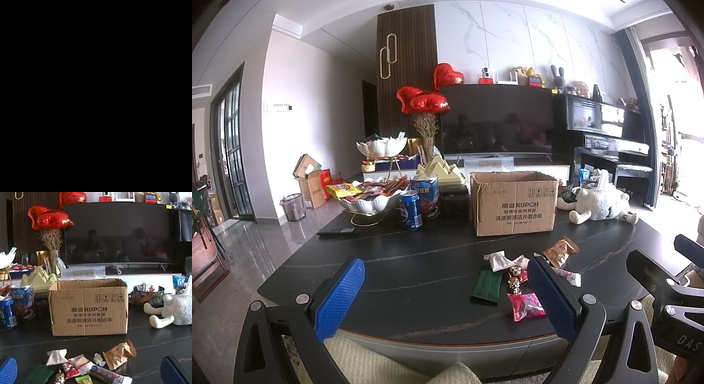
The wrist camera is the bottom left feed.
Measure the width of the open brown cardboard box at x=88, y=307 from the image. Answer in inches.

9.1in

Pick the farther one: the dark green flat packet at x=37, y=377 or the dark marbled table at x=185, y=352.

the dark marbled table

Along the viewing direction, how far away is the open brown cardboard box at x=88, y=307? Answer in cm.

50.6cm

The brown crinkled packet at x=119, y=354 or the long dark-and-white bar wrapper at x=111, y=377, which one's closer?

the long dark-and-white bar wrapper

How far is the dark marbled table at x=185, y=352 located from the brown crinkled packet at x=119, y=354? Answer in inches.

7.7in

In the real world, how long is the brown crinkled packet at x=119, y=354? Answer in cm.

7.9cm

